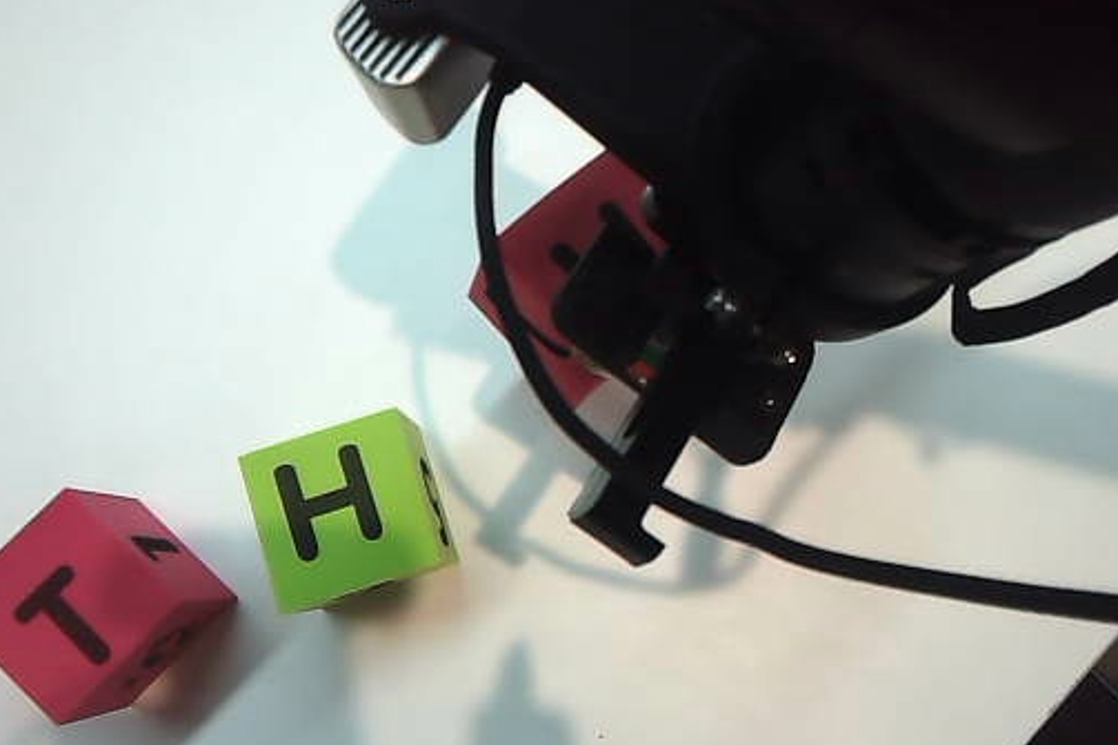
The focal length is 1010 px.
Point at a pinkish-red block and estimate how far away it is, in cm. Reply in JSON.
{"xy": [90, 601], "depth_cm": 30.4}
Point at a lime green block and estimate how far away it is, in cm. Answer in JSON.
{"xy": [347, 510], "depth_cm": 31.2}
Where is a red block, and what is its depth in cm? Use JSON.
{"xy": [563, 221], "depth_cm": 28.5}
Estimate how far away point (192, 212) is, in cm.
37.7
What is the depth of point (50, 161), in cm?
37.8
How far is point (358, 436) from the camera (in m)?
0.316
